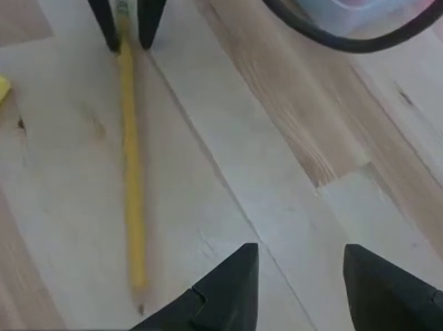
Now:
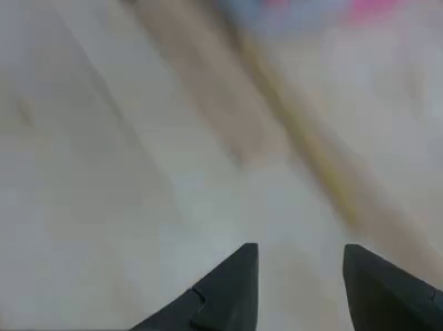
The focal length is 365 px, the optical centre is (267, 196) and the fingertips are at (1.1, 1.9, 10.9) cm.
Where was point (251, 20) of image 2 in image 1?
[330, 16]
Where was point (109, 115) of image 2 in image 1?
[184, 131]
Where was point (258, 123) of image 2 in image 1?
[332, 130]
